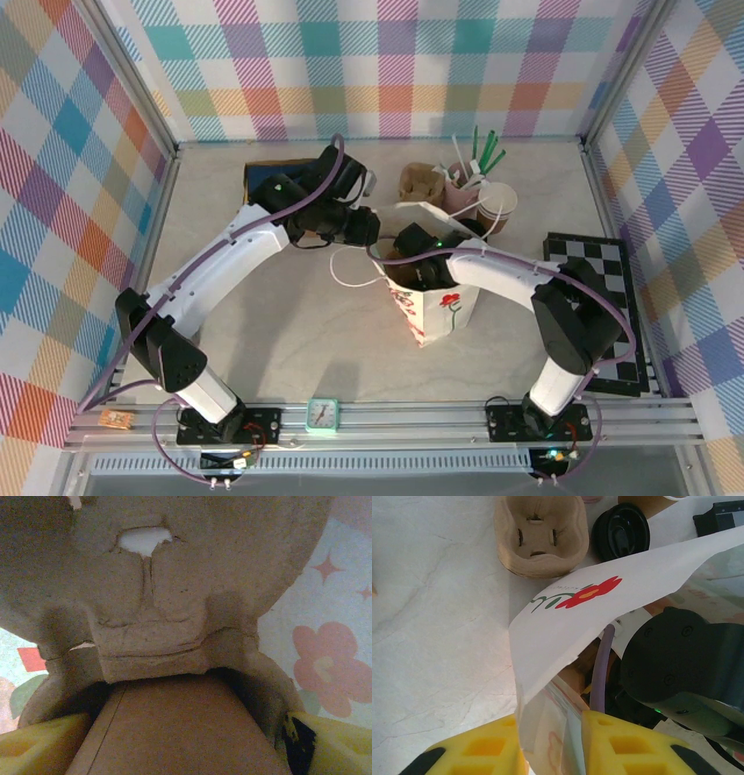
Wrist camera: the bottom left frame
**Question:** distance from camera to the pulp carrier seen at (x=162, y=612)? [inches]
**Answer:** approximately 3.1in

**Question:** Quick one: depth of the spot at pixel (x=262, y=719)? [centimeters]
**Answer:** approximately 9.5cm

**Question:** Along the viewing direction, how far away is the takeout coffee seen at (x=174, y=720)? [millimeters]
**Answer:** approximately 68mm

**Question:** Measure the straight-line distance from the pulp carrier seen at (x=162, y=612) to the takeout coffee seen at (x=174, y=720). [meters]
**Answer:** approximately 0.035m

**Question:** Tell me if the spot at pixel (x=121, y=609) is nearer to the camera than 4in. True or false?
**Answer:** true

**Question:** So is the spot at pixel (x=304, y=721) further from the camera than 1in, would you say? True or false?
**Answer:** true

